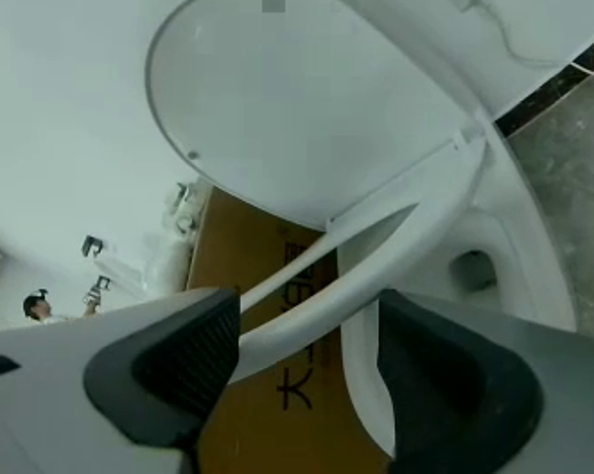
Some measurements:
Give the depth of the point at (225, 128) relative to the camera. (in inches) 13.6 inches
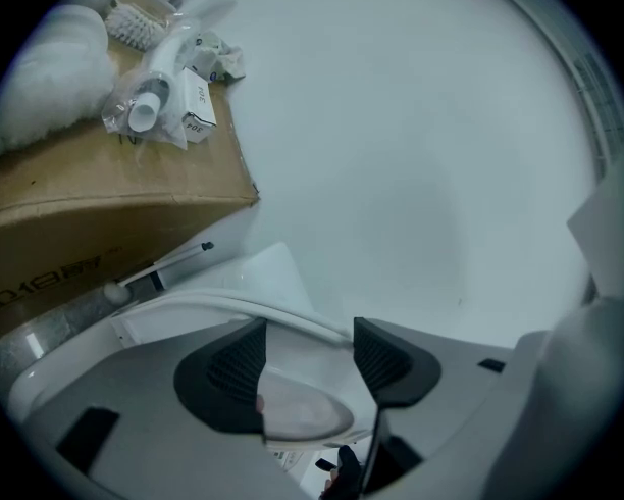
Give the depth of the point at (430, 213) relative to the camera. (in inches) 10.4 inches
